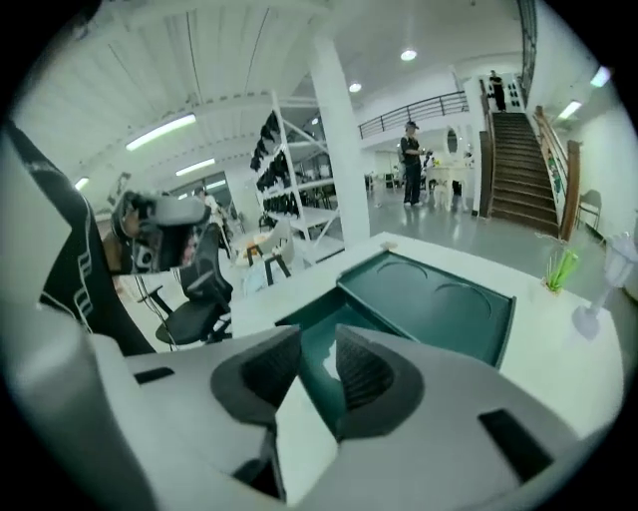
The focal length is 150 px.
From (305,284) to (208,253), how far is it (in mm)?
1047

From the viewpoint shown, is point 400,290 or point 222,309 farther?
point 222,309

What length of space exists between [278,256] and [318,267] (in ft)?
1.937

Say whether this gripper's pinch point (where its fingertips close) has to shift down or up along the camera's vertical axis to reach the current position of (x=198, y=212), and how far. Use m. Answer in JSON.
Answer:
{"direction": "up", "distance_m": 0.104}

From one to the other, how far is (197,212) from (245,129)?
439.9 centimetres

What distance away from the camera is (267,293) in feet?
1.264

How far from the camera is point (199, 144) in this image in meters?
2.650

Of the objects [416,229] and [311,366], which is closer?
[311,366]

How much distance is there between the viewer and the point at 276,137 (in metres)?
1.300

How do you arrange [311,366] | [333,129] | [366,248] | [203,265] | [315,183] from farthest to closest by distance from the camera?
1. [315,183]
2. [333,129]
3. [203,265]
4. [366,248]
5. [311,366]

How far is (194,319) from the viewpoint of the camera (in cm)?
76.2

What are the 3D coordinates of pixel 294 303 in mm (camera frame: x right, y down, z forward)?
(-56, 116, 332)

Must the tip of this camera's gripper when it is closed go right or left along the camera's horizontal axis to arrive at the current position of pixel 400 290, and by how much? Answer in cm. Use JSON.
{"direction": "right", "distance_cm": 12.4}

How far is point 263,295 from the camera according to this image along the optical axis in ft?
1.245

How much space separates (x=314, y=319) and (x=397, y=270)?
0.167 metres

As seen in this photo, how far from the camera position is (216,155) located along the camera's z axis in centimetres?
359.1

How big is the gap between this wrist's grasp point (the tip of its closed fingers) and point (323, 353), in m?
0.146

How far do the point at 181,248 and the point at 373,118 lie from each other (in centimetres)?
836.0

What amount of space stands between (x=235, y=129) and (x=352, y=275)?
4.388 m

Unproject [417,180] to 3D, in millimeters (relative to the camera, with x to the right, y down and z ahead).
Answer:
(1985, -1478, 2559)

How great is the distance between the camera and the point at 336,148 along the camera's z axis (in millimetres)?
1316

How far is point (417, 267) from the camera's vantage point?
23.1cm

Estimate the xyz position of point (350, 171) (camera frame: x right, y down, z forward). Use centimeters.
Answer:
(31.2, -81.7, 137.7)

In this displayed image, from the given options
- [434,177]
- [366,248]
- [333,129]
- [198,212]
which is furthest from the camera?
[434,177]

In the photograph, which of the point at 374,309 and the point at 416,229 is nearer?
the point at 374,309

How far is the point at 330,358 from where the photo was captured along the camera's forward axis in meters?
0.199

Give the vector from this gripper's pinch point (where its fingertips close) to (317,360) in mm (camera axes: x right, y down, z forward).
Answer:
(5, 110, 93)
